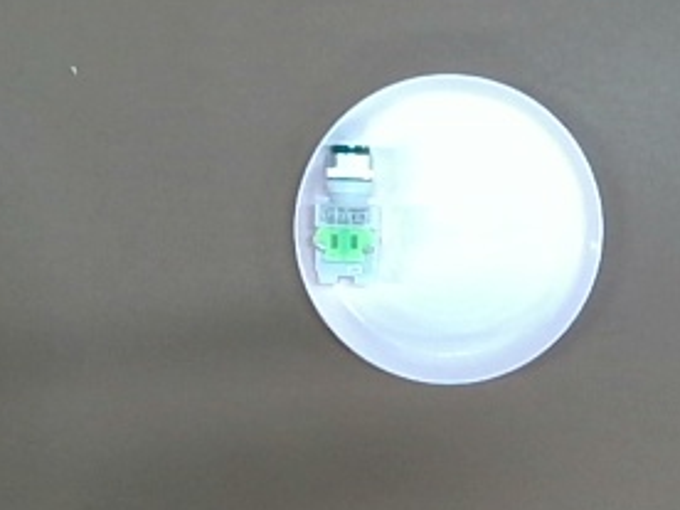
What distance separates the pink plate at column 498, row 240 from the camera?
0.580 m.
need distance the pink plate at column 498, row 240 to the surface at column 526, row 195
My estimate is 0.032 m.
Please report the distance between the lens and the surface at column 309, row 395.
I'd say 0.607 m.
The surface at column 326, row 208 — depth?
The depth is 0.573 m.
